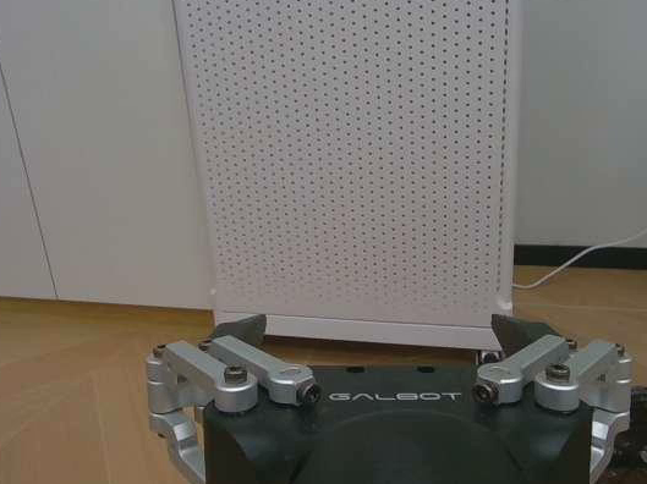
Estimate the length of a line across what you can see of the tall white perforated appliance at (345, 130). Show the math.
Real span ≈ 51.4 cm
Opposite edges: (196, 130), (514, 130)
Span in pixels = 514 - 196 = 318 px
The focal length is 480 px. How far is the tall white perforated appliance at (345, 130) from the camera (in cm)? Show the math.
Depth = focal length · real span / span in pixels = 480 · 51.4 / 318 = 77.6 cm
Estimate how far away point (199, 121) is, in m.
0.806
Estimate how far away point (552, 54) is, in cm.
113.9
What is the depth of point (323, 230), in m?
0.813
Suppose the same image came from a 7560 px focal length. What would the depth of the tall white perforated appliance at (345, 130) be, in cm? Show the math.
Depth = focal length · real span / span in pixels = 7560 · 51.4 / 318 = 1222.0 cm
